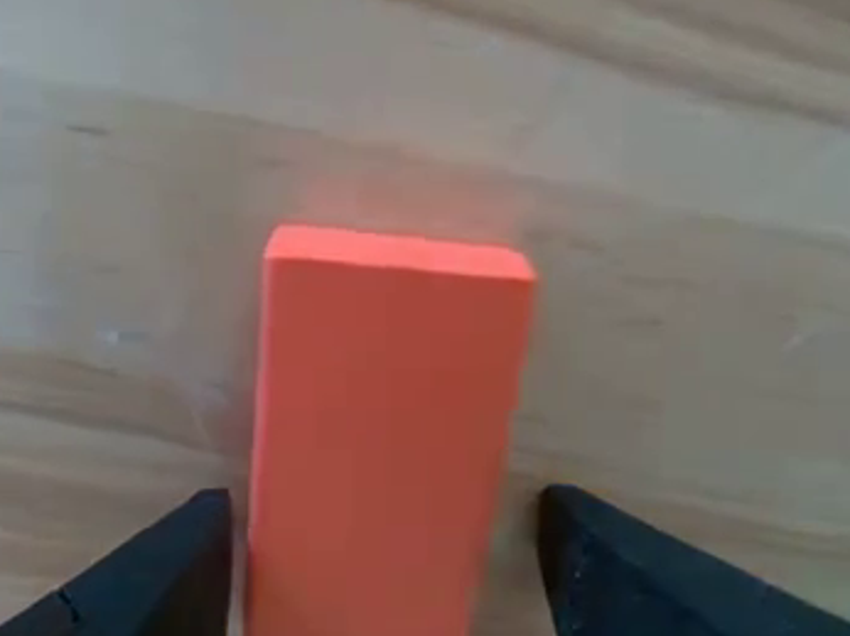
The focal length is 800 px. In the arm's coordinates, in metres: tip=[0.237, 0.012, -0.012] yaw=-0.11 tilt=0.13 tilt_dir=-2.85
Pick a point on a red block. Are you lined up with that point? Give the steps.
Red block: at (379, 460)
Spot straight below the gripper: (396, 518)
Error right in the image ≈ -0.003 m
Error up in the image ≈ 0.015 m
Image right, in the arm's axes = (cos(yaw), sin(yaw)) = (cos(-0.11), sin(-0.11)) = (0.994, -0.110)
Image up, in the arm's axes = (-sin(yaw), cos(yaw)) = (0.110, 0.994)
Move = error right * image right + error up * image up = -0.003 * (0.994, -0.110) + 0.015 * (0.110, 0.994) = (-0.001, 0.015) m
Target = tip + move = (0.237, 0.012) + (-0.001, 0.015) = (0.236, 0.027) m
Length of the move = sqrt((-0.001)^2 + 0.015^2) = 0.015 m
Lined up (within 0.02 m)? 0.015 < 0.02, so yes
